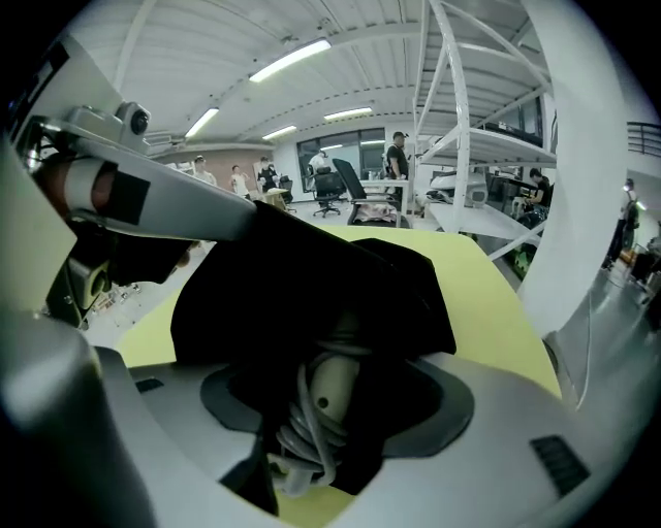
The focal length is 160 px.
Prompt: Work out how far the surface at [442, 149] is from the camera's viewpoint. (Unit: inches) Format: JSON
Response: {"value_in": 25.8}

Prompt: Which is closest to the camera between the surface at [460, 155] and the surface at [355, 188]? Format: JSON
Response: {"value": "surface at [460, 155]"}

Prompt: The surface at [362, 135] is less than 80 in from camera, true? Format: JSON
Response: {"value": false}

Prompt: Guess how far the surface at [402, 225] is from the lens. (Unit: inches) Format: JSON
Response: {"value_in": 46.2}

Prompt: Of the surface at [370, 211] and the surface at [454, 299], is the latter farther from the camera? Format: JSON
Response: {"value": false}

